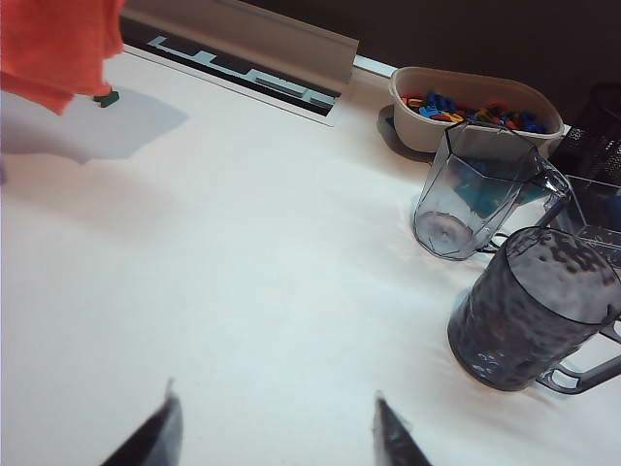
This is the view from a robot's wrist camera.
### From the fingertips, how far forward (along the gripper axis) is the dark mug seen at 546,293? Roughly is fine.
approx. 20 cm

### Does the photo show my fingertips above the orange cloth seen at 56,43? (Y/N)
N

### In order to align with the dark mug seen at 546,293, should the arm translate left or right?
right

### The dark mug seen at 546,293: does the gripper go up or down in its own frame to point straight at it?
down

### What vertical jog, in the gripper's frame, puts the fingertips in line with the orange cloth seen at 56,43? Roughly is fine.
up: 3 cm

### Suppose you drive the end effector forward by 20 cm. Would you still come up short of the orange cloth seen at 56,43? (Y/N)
Y

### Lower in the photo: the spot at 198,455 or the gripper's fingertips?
the spot at 198,455

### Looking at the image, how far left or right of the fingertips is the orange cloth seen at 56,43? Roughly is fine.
left: 18 cm

